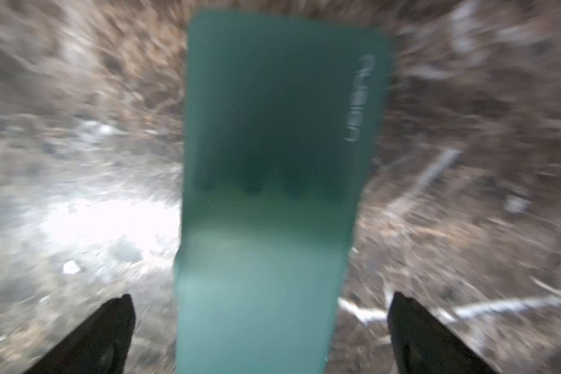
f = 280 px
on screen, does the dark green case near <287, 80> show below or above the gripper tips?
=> The dark green case near <287, 80> appears above the gripper tips in the picture.
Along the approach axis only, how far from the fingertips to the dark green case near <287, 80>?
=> Still 1.4 inches.
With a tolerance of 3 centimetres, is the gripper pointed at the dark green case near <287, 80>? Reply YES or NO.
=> NO
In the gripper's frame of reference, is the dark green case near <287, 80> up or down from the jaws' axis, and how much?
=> You'd move 2.6 inches up.
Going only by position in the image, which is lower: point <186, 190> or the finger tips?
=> The finger tips are lower in the image.
